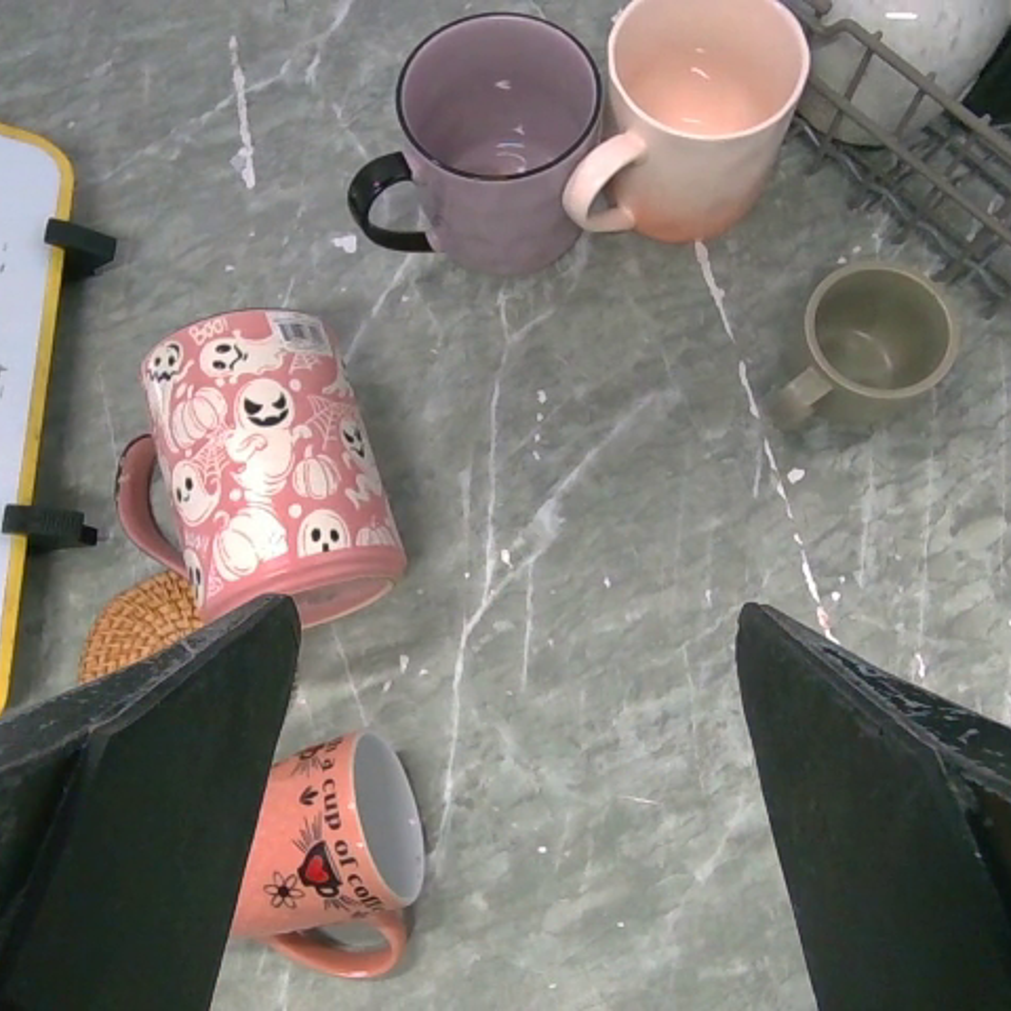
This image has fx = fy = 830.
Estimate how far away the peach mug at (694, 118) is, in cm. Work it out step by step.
Actual size ≈ 7.8 cm
Edge pixels: (612, 95), (780, 143)
Size in pixels = √((780 − 612)² + (143 − 95)²) = 175 px
Distance from the camera = focal length × actual size ÷ size in pixels = 830 × 7.8 ÷ 175 = 37.0 cm
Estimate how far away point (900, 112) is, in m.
0.394
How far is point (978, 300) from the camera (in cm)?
41.8
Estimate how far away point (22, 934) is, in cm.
7.2
